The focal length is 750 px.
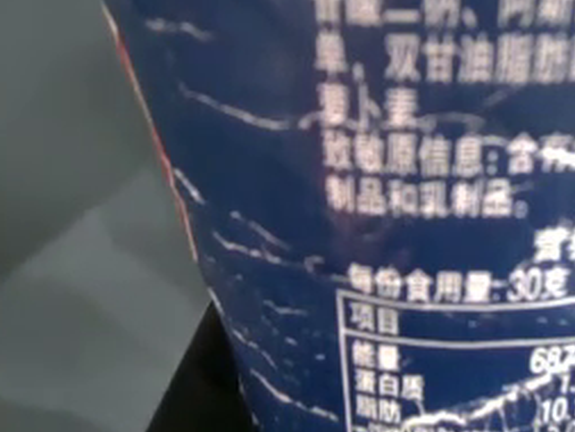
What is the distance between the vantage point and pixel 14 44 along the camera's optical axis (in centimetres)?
41.4

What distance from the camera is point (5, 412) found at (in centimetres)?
27.6

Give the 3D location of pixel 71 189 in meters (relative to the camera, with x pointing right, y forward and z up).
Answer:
(-0.097, 0.354, 0.012)

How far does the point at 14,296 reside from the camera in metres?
0.311

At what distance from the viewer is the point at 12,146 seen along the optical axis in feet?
1.199

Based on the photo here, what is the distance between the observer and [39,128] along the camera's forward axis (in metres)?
0.377

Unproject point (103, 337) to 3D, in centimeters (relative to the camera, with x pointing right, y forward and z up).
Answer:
(-7.1, 30.3, -4.8)

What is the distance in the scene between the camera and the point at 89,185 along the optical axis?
0.359 metres

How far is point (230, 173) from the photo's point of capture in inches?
1.99

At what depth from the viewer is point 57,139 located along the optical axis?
14.72 inches

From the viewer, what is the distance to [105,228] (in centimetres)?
34.2

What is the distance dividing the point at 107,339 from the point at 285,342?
25.6 cm

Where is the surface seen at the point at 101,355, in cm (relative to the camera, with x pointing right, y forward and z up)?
(-7.0, 29.7, -5.4)
